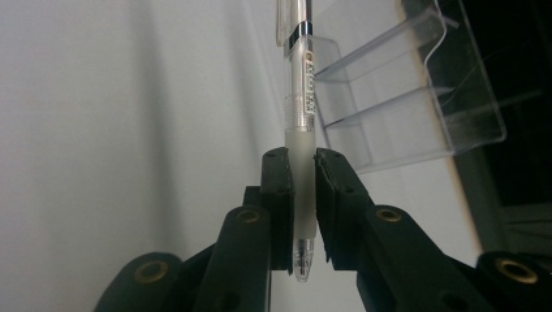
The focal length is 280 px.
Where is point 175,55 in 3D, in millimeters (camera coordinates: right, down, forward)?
(-57, -58, 160)

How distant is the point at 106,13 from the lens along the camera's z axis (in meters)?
0.14

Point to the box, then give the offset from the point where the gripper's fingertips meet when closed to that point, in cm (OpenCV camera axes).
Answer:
[418, 98], offset (8.1, -4.5, 6.5)

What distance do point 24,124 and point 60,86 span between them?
0.02m

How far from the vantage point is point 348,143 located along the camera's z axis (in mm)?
242

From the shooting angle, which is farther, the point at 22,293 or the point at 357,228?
the point at 22,293

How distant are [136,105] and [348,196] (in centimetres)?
11.6

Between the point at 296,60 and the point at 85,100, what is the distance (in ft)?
0.33

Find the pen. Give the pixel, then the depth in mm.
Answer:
[300, 130], 90 mm

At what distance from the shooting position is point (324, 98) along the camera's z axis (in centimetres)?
23.7

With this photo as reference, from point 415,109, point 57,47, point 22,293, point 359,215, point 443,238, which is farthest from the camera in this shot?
point 443,238

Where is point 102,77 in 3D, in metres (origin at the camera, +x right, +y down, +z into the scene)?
(-0.082, -0.038, 0.133)

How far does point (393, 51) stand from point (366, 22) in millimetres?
172

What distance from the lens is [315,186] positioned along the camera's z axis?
0.307 ft

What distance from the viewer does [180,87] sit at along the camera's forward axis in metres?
0.16

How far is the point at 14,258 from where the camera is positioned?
10.1 centimetres

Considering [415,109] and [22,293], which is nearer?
[22,293]

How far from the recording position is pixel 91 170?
0.12 meters

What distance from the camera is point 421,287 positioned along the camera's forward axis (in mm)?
49
